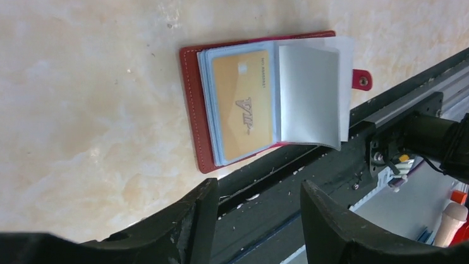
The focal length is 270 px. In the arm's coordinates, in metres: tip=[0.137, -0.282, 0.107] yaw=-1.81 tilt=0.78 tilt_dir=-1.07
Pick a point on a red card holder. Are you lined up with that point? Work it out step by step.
Red card holder: at (361, 83)
Where the gripper would land if it went straight down: (186, 140)
Offset right in the image ≈ 0.173 m
Offset up in the image ≈ 0.037 m
Image right, in the arm's axes = (cos(yaw), sin(yaw)) = (cos(-1.81), sin(-1.81)) = (-0.237, -0.972)
Image up, in the arm's axes = (-sin(yaw), cos(yaw)) = (0.972, -0.237)
Move = offset right × image right + offset up × image up = 0.173 × (-0.237, -0.972) + 0.037 × (0.972, -0.237) = (-0.005, -0.177) m
New position = tip + move = (0.137, -0.282) + (-0.005, -0.177) = (0.132, -0.459) m
Distance to move = √((-0.005)² + (-0.177)²) = 0.177 m
Lined up (within 0.02 m)? 0.177 ≥ 0.02, so no
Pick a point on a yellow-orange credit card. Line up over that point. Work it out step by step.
Yellow-orange credit card: at (240, 69)
Where the gripper would land if it went straight down: (186, 140)
Offset right in the image ≈ 0.044 m
Offset up in the image ≈ 0.054 m
Image right, in the arm's axes = (cos(yaw), sin(yaw)) = (cos(-1.81), sin(-1.81)) = (-0.237, -0.972)
Image up, in the arm's axes = (-sin(yaw), cos(yaw)) = (0.972, -0.237)
Move = offset right × image right + offset up × image up = 0.044 × (-0.237, -0.972) + 0.054 × (0.972, -0.237) = (0.042, -0.056) m
New position = tip + move = (0.137, -0.282) + (0.042, -0.056) = (0.179, -0.338) m
Distance to move = √(0.042² + (-0.056)²) = 0.070 m
Lined up before moving (within 0.02 m)? 0.070 ≥ 0.02, so no
